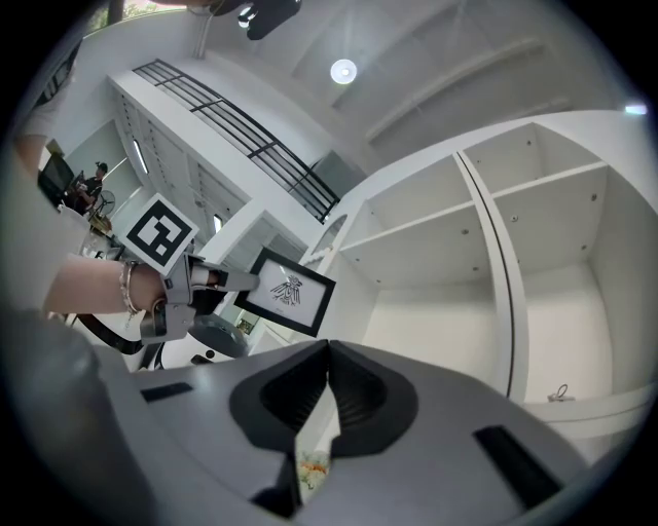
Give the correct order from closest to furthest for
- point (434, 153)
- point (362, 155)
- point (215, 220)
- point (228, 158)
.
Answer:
point (434, 153), point (228, 158), point (215, 220), point (362, 155)

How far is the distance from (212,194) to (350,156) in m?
3.151

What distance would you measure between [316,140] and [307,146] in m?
0.347

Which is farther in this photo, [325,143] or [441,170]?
[325,143]

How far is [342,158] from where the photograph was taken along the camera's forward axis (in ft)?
11.232

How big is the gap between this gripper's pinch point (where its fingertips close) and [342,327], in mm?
390

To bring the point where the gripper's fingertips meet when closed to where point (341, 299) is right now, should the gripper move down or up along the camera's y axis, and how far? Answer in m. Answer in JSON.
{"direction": "down", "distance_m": 0.065}

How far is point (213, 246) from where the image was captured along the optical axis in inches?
55.09

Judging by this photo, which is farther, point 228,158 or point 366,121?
point 366,121

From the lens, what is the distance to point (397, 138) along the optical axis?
9.994 ft

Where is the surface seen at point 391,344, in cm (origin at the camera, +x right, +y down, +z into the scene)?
(18.1, 24.6, 41.2)

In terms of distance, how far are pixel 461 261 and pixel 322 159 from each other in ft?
12.533

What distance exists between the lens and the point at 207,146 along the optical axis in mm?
1384

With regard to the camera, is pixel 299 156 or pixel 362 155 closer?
pixel 299 156

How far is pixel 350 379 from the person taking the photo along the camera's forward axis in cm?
7.8

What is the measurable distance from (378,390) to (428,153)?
5.915ft

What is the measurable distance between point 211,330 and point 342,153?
4111 millimetres

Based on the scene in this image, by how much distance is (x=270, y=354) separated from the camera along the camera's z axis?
0.079 meters

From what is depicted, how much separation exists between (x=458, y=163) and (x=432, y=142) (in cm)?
408.2

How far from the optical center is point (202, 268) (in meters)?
0.148

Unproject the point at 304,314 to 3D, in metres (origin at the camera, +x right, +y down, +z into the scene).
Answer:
(-0.044, 0.093, 0.262)

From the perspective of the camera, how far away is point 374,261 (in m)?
0.470

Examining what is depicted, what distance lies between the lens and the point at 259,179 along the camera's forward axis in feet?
5.810

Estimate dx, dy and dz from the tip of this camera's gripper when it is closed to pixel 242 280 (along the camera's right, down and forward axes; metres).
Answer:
(-0.117, -0.026, 0.094)

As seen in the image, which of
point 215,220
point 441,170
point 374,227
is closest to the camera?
point 441,170

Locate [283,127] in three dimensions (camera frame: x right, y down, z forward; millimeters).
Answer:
(-1008, -2884, 2646)

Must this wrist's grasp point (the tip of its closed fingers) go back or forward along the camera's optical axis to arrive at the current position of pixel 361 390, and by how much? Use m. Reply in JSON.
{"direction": "back", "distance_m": 0.038}
